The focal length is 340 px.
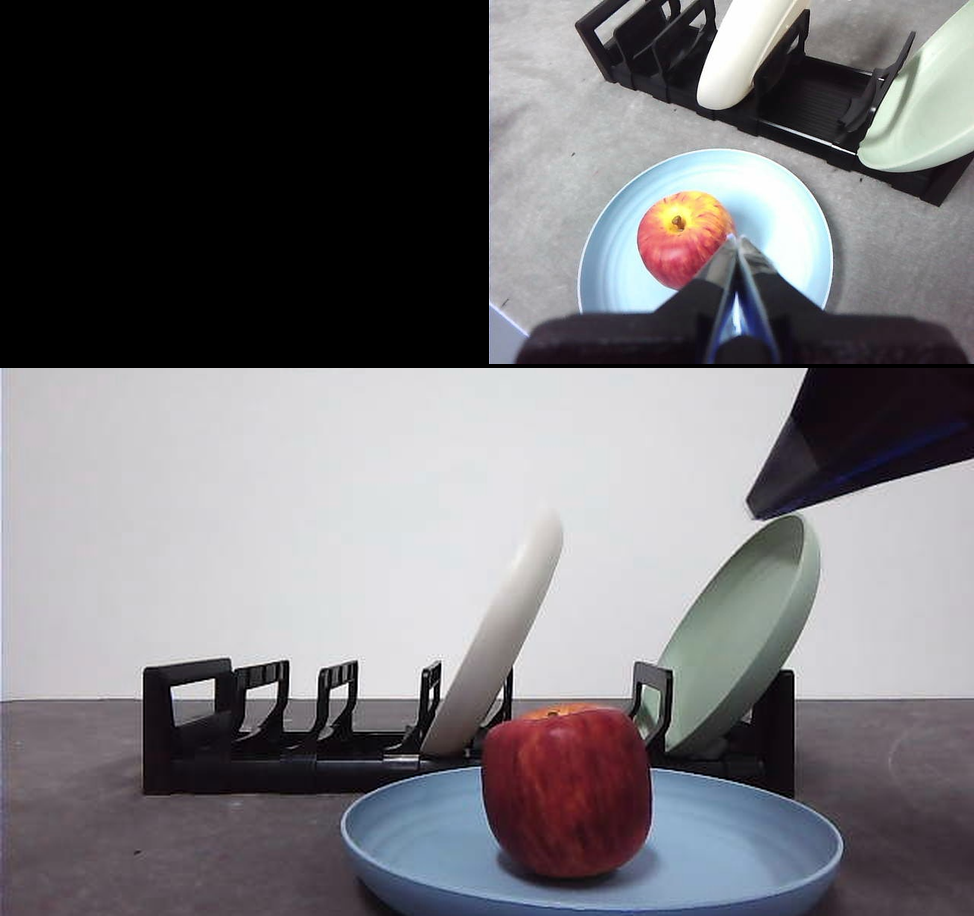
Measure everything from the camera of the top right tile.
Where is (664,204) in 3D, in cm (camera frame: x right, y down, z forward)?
(-5.2, 1.7, 24.5)

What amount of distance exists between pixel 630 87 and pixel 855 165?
0.897 feet

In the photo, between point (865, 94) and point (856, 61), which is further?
point (856, 61)

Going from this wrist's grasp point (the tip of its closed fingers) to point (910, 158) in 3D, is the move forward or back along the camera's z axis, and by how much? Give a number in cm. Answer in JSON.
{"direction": "forward", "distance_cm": 7.8}

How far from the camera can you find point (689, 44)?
16.36 inches

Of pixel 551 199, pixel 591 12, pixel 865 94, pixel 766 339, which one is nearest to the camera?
pixel 766 339

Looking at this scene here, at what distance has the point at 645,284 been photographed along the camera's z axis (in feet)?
0.924

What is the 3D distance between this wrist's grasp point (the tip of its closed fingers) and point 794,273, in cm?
15.2

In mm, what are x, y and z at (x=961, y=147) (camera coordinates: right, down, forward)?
(123, -18, 189)

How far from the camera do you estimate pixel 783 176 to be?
302 millimetres

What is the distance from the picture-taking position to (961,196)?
0.954 ft

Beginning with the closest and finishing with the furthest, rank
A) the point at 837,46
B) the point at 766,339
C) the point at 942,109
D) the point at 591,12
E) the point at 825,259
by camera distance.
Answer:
the point at 766,339 → the point at 825,259 → the point at 942,109 → the point at 591,12 → the point at 837,46

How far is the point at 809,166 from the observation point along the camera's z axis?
1.075 feet

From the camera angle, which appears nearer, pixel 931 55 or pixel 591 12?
pixel 931 55

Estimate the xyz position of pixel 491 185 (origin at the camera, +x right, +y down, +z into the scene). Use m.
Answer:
(-0.262, 0.005, 0.364)

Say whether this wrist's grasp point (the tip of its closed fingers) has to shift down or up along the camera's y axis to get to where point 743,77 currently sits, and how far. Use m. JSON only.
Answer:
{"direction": "up", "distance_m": 0.106}

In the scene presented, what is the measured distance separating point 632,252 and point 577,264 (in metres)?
0.052

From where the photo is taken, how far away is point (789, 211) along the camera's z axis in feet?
0.968

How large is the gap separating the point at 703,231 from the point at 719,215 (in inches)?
0.67

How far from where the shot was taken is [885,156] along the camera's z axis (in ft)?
0.894

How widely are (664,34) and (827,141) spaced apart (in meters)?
0.195

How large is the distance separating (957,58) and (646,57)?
1.059 ft

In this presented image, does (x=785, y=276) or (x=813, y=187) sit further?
(x=813, y=187)

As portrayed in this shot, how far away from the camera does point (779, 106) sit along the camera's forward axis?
36.6 centimetres

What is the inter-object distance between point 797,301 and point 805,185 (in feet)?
0.691

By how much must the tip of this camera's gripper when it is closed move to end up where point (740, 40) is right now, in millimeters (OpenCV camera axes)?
(2, -118, 91)

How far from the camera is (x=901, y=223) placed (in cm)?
28.5
